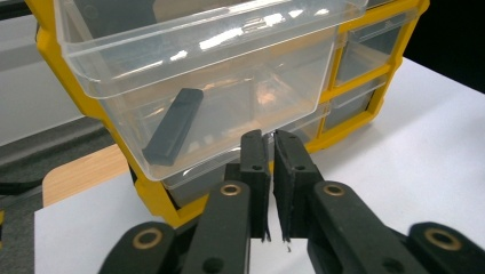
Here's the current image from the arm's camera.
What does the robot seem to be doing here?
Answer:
It seems to be working at the clear plastic drawers, perhaps to open or close one, though a single photo doesn't make this certain.
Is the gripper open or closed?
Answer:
The gripper looks closed or nearly closed, with its two fingertips close together.
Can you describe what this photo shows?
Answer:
A black two-fingered gripper is in front of a yellow storage unit with clear plastic drawers, standing on a white surface. A flat dark grey piece can be seen in one of the larger drawers. A light wooden surface is visible off to the left.
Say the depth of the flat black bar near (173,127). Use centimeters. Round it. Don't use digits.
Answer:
twelve centimetres
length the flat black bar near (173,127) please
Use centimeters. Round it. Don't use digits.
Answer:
four centimetres
